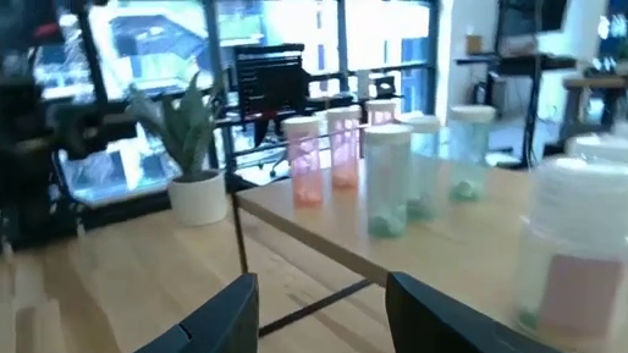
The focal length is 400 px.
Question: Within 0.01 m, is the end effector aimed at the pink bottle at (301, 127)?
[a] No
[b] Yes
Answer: a

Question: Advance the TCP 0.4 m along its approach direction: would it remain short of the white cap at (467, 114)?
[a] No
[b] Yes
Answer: a

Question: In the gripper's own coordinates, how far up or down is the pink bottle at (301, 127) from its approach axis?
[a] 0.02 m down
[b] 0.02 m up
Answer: b

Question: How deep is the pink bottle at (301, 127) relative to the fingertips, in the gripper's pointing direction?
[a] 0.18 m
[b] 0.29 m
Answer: a

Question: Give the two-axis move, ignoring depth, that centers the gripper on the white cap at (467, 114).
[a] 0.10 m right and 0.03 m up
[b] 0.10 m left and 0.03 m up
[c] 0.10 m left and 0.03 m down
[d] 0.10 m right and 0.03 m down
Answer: a

